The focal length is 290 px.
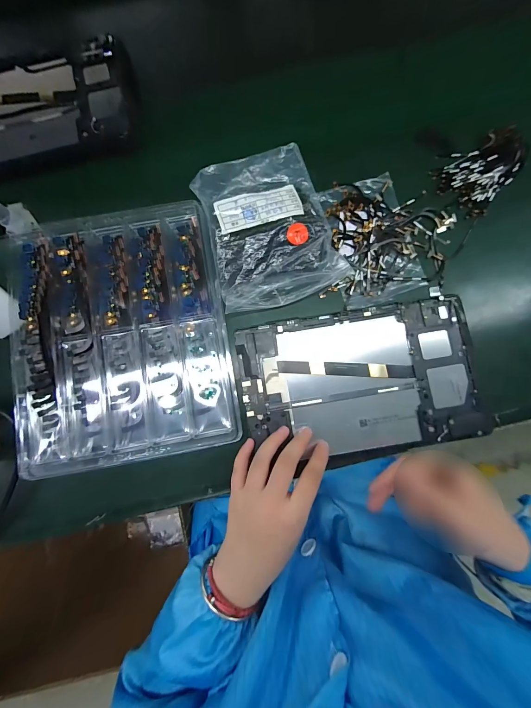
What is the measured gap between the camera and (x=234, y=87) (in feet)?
2.461

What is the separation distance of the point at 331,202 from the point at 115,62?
32.6 cm

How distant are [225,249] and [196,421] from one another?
192 millimetres

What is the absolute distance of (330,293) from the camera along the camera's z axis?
334 millimetres

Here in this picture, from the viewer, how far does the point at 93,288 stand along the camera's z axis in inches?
12.59

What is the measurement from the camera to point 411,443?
0.295 meters

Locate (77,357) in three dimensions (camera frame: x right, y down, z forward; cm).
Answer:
(-20.4, 0.4, 31.0)

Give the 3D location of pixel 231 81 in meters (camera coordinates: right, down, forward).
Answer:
(-0.088, -0.705, 0.738)

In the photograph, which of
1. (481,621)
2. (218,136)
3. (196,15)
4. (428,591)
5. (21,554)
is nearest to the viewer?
(481,621)

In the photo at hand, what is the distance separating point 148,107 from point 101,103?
1.317 feet

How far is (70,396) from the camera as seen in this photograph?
30.4cm

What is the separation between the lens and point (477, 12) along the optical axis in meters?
0.765

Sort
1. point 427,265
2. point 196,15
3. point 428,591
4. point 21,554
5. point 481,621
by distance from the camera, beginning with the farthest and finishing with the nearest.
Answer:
1. point 196,15
2. point 21,554
3. point 427,265
4. point 428,591
5. point 481,621

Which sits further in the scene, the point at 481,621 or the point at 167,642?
the point at 167,642

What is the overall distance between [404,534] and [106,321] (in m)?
0.424

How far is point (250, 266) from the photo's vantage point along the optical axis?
328 mm

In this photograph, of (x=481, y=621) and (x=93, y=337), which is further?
(x=93, y=337)

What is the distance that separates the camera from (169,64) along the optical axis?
2.092 feet

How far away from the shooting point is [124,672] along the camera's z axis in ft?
0.925

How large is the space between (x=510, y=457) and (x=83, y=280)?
1.319m

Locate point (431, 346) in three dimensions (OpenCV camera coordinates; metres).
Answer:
(0.175, -0.008, 0.301)

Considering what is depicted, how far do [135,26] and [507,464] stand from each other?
5.189 feet

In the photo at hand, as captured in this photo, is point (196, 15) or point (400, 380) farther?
point (196, 15)
